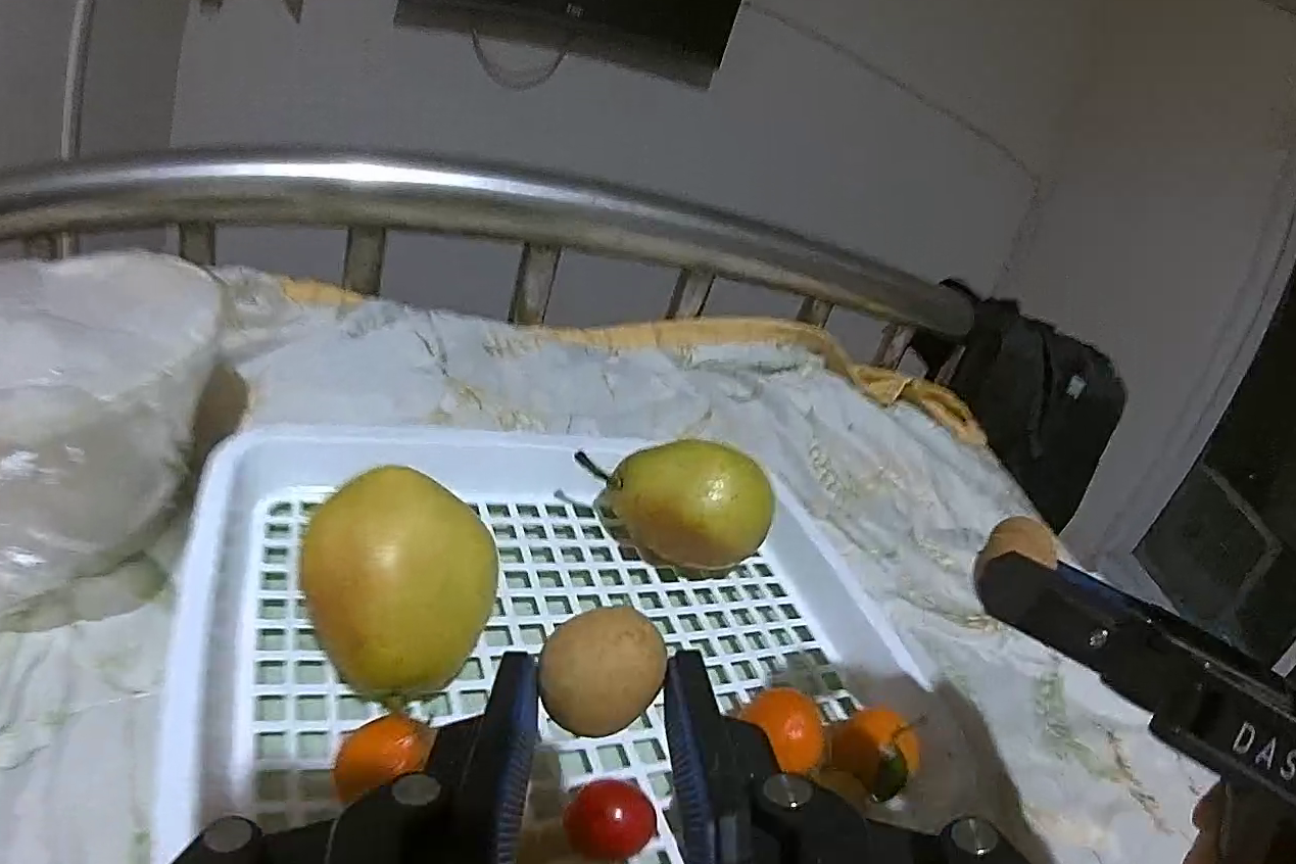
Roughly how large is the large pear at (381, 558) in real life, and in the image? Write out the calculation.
True span: about 7.4 cm
Edge pixels: (334, 493), (462, 669)
Span in pixels = sqrt((462 - 334)^2 + (669 - 493)^2) = 218 px
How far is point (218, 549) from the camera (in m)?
0.215
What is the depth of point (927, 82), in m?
1.350
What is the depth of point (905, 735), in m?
0.227
